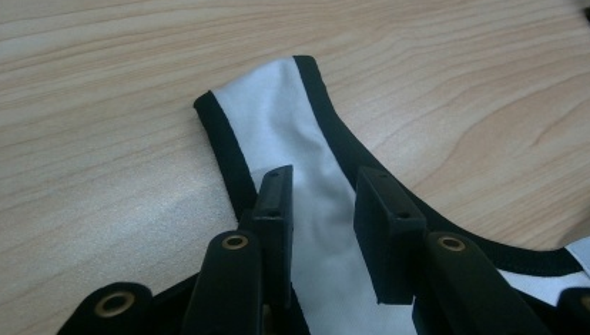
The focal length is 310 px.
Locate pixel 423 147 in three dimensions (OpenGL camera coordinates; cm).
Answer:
(5.5, 0.9, -13.1)

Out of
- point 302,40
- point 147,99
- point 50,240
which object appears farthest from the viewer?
point 302,40

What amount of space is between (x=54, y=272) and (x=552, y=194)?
0.625 ft

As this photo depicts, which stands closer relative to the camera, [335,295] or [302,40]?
[335,295]

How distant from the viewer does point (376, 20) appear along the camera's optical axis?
155 mm

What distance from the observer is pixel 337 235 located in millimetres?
102

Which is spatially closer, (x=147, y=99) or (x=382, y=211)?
(x=382, y=211)

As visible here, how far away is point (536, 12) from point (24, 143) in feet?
0.84

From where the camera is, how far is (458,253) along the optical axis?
0.206 feet

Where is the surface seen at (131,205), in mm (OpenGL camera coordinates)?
(-57, -13, -106)

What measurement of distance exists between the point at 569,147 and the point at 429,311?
134 mm

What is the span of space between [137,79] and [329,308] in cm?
11.4

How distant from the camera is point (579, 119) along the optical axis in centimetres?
15.0

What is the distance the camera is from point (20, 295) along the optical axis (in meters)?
0.09

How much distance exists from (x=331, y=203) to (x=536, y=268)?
0.09m

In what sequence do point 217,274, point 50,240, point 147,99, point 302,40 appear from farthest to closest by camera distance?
1. point 302,40
2. point 147,99
3. point 50,240
4. point 217,274

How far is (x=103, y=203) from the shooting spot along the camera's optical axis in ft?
0.35

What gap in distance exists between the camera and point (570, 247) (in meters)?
0.12

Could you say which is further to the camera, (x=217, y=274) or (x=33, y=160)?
(x=33, y=160)

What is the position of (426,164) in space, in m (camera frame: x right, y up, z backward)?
(0.055, 0.001, -0.128)

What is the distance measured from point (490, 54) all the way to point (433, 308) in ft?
0.49

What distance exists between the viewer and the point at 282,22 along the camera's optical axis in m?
0.15

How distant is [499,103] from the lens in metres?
0.15
